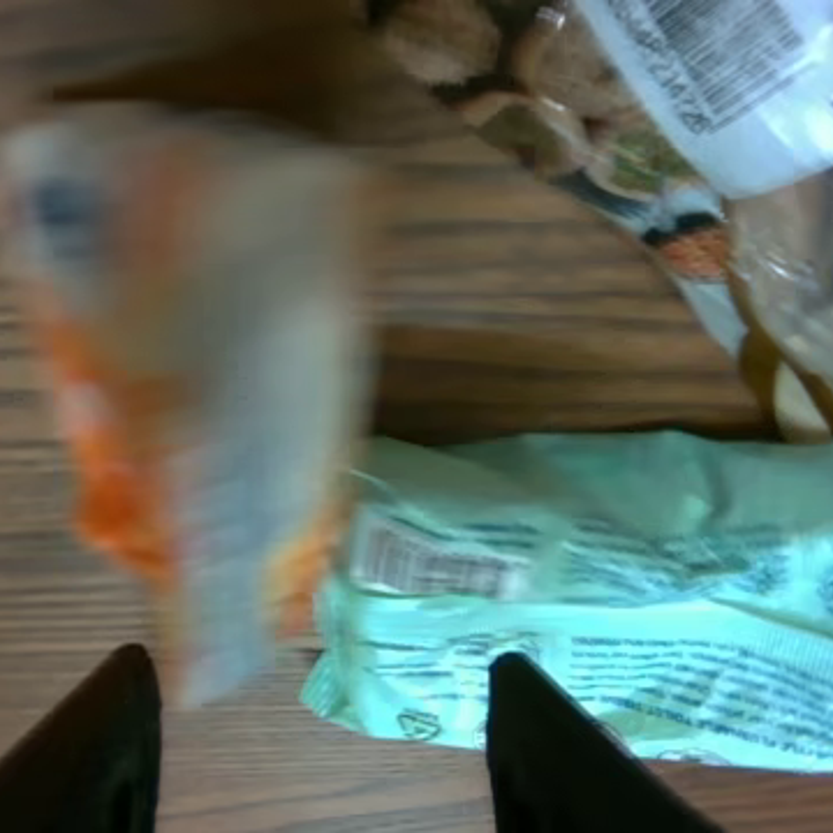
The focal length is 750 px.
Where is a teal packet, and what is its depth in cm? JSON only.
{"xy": [757, 593], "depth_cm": 12.6}
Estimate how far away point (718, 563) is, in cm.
12.4
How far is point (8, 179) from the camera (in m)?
0.119
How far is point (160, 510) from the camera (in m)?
0.108
